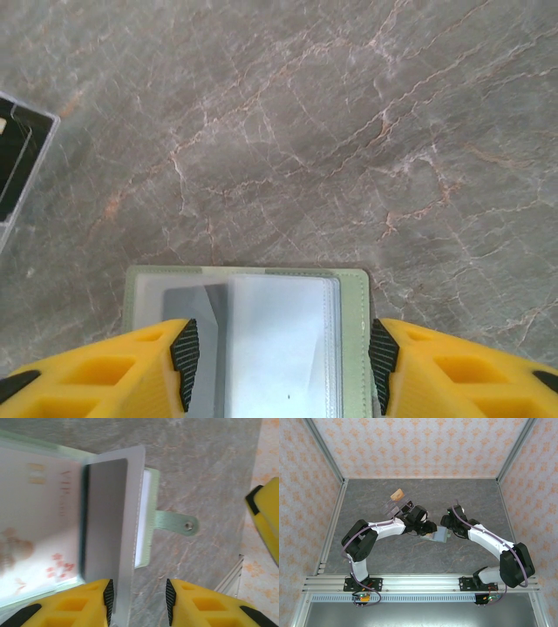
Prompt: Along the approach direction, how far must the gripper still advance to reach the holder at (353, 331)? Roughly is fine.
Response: 6 cm

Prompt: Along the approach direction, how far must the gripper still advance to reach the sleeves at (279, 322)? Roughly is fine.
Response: 7 cm

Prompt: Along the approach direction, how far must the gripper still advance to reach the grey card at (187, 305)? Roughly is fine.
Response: 9 cm

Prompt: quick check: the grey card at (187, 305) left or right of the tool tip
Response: Left

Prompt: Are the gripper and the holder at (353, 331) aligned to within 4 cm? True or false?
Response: False

